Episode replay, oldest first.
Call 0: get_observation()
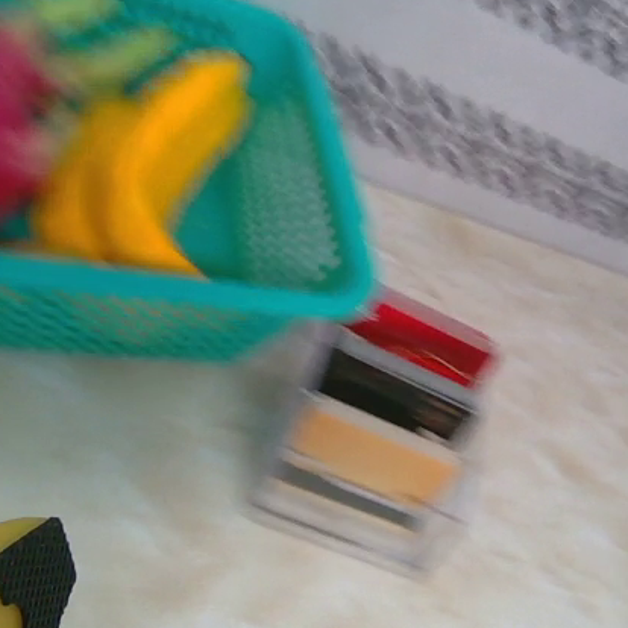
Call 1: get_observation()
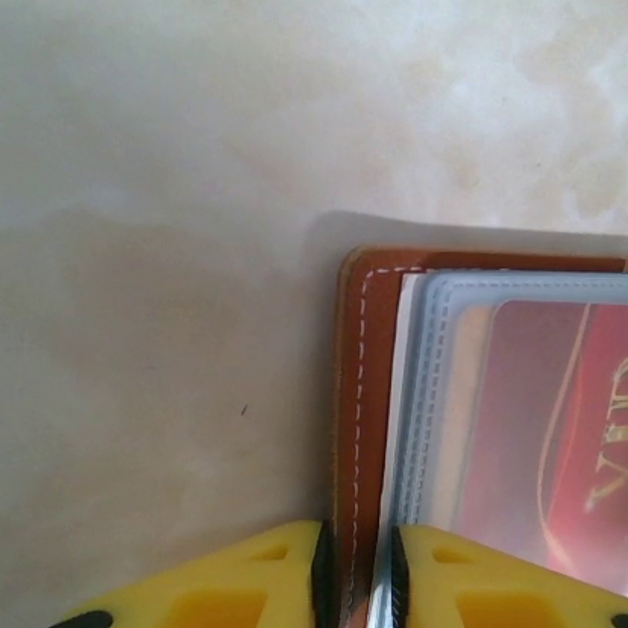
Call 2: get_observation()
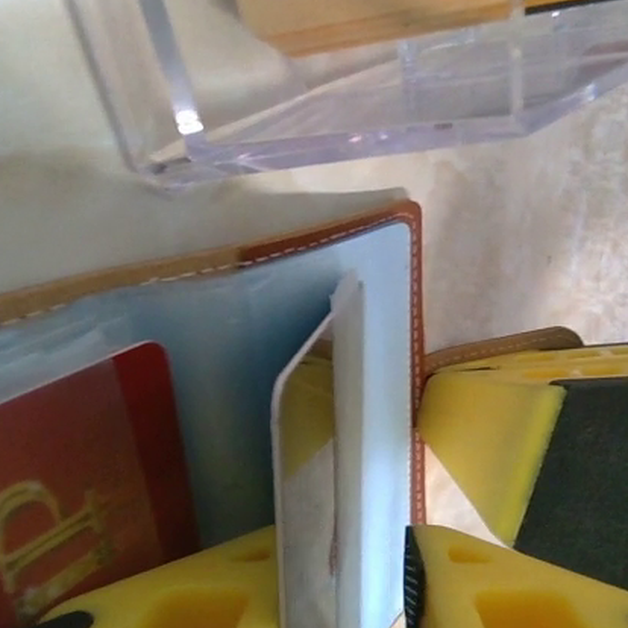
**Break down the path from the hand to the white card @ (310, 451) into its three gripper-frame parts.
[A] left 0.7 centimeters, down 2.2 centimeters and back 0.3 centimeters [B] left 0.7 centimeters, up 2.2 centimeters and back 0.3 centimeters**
[B] left 0.7 centimeters, up 2.2 centimeters and back 0.3 centimeters

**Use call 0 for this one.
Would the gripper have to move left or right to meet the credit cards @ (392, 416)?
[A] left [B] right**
[B] right

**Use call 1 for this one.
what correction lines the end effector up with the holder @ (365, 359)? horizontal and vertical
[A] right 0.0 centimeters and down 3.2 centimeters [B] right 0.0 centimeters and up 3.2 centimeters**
[B] right 0.0 centimeters and up 3.2 centimeters

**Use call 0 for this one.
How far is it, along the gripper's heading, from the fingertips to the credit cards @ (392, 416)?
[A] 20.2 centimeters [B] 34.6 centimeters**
[A] 20.2 centimeters

